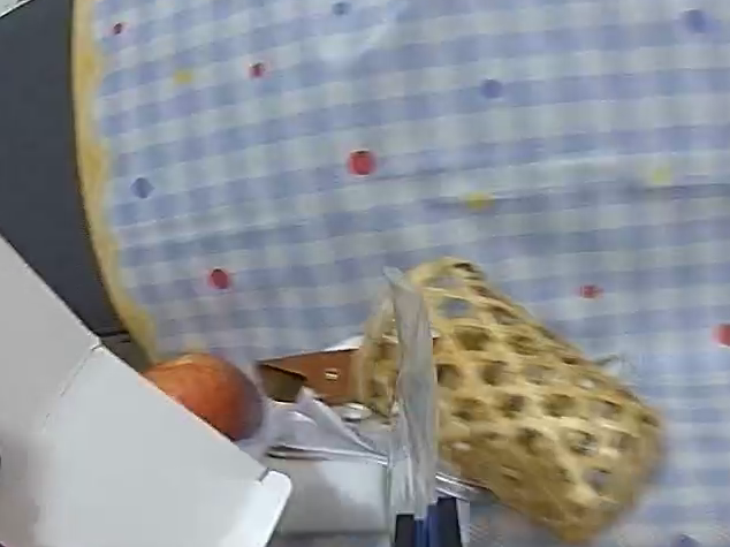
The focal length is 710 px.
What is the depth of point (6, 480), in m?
0.20
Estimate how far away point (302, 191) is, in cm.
42.7
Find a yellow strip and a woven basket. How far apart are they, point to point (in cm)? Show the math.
Yellow strip: at (84, 60), depth ≈ 43.9 cm
Woven basket: at (539, 423), depth ≈ 29.1 cm
Gap across the image ≈ 37.6 cm
Depth gap = 43.9 - 29.1 = 14.8 cm
Total distance = √(gap across the image² + depth gap²) = √(37.6² + 14.8²) = 40.4 cm
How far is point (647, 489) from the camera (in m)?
0.34
